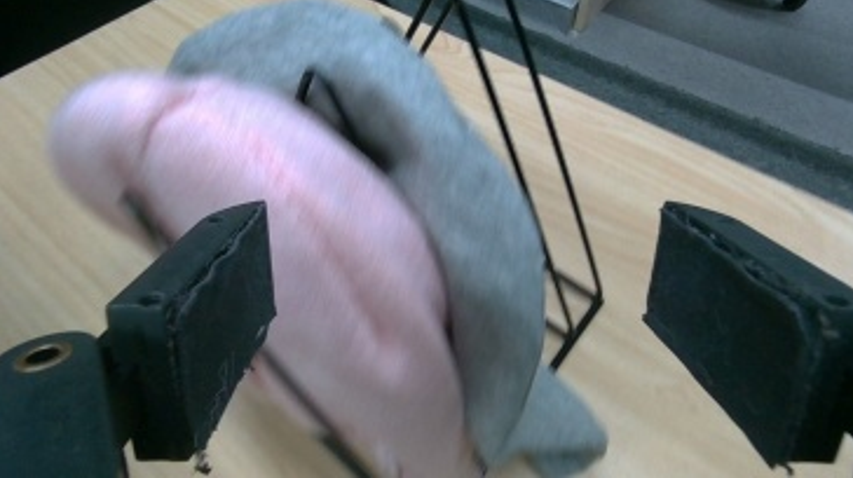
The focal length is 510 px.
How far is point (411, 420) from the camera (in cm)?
14.6
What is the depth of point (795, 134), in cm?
116.1
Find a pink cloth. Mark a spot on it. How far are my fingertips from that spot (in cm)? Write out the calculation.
Where the fingertips would meet: pixel (458, 226), depth ≈ 11.2 cm
Pink cloth: pixel (200, 144), depth ≈ 11.4 cm
Forward = object depth - fingertip depth = 11.4 - 11.2 = 0.2 cm
Right of the fingertips ≈ -5.8 cm
Down from the fingertips ≈ -1.8 cm
Total distance = √(forward² + right² + down²) = √(0.2² + (-5.8)² + (-1.8)²) = 6.1 cm
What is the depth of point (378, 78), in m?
0.155
